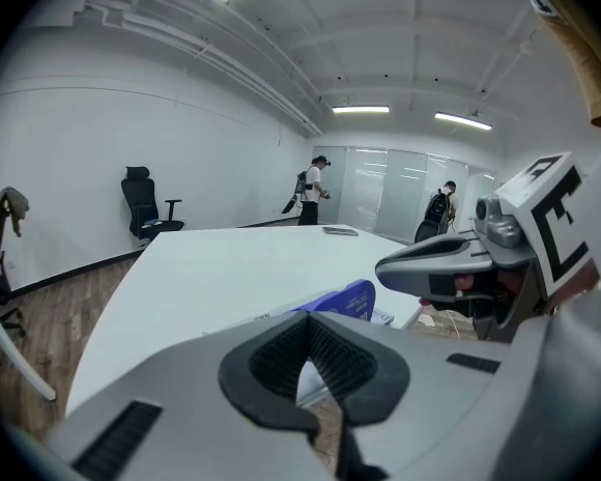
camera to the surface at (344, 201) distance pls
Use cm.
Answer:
428.6 cm.
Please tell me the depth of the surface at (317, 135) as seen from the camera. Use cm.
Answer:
408.3 cm.
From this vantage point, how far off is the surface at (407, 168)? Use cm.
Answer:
327.8 cm.
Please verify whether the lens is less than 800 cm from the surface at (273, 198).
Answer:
Yes.
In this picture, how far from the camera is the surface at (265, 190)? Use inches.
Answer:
136.4 in.
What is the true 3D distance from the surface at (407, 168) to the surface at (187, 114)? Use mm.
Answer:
4665 mm.
